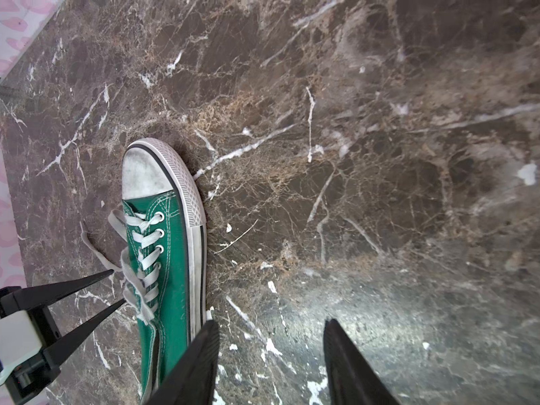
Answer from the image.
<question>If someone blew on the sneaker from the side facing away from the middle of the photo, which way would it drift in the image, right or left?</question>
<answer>right</answer>
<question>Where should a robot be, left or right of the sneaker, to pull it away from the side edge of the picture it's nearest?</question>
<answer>right</answer>
